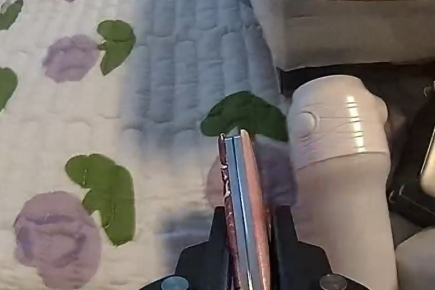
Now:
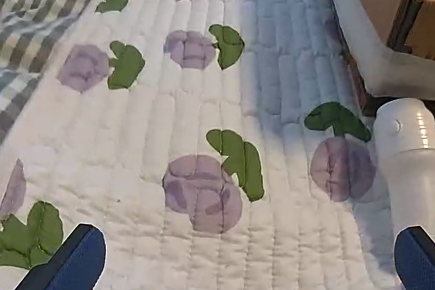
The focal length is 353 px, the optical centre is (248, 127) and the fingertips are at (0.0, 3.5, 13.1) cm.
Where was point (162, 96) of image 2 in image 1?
[26, 123]
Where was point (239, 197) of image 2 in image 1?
[98, 242]
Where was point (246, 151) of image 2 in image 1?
[116, 179]
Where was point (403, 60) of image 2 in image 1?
[302, 10]
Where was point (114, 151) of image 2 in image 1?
out of view
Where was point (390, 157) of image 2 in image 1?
[305, 169]
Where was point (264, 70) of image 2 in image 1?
[155, 66]
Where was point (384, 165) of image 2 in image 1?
[301, 179]
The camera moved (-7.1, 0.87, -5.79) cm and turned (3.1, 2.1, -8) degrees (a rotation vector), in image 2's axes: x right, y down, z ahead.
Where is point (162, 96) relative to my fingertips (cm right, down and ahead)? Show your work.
Match in image 1: (26, 123)
Lens distortion: too large to triangulate
Estimated depth ≈ 21.8 cm
Right of the camera = (x - centre x) · depth / focal length = (162 - 248) · 21.8 / 353 = -5.3 cm
Down from the camera = (y - centre y) · depth / focal length = (96 - 127) · 21.8 / 353 = -1.9 cm
Offset = (right, down, depth) - fingertips = (-5.3, -1.9, 21.8) - (0.0, 3.5, 13.1) = (-5.3, -5.4, 8.7) cm
Between the fingers? no
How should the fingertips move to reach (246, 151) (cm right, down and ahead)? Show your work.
Match in image 1: (116, 179)
Lens distortion: small
Without the rotation = (116, 179) rotated by (-3.1, -2.1, 8) degrees = (92, 179)
Shift in x = 92 - 246 = -154 px
Pixels from centre = 92 - 248 = -156 px
Depth = (focal length · move right - pixels from centre · move ahead) / shift = (353 · (-7.1) - (-156) · (-5.79)) / (-154) = (-2506.3 - 903.24) / (-154) = -3409.54 / (-154) = 22.1 cm
Right of the camera = (x - centre x) · depth / focal length = (246 - 248) · 22.1 / 353 = -0.1 cm
Down from the camera = (y - centre y) · depth / focal length = (151 - 127) · 22.1 / 353 = 1.5 cm
Offset = (right, down, depth) - fingertips = (-0.1, 1.5, 22.1) - (0.0, 3.5, 13.1) = (-0.1, -2.0, 9.0) cm
Between the fingers? no
